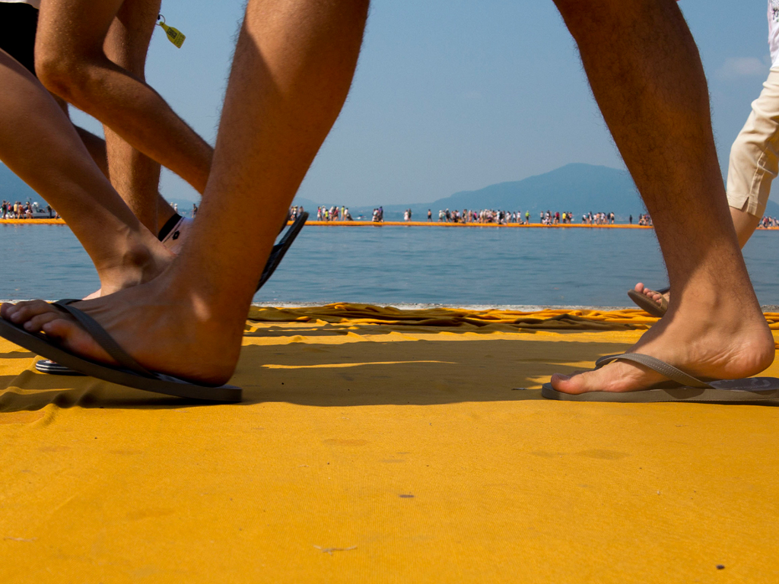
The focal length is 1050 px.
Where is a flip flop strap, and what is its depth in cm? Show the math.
Pixel: (656, 367)
Opposite edges: (602, 357), (710, 385)
Span in the image = sqrt((710 - 602)^2 + (385 - 357)^2) = 112 px
True span ≈ 12.0 cm
Depth = focal length * true span / span in the image = 1050 * 12.0 / 112 = 112.5 cm
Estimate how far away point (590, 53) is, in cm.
111.8
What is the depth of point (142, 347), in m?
1.073
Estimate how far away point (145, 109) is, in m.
1.317
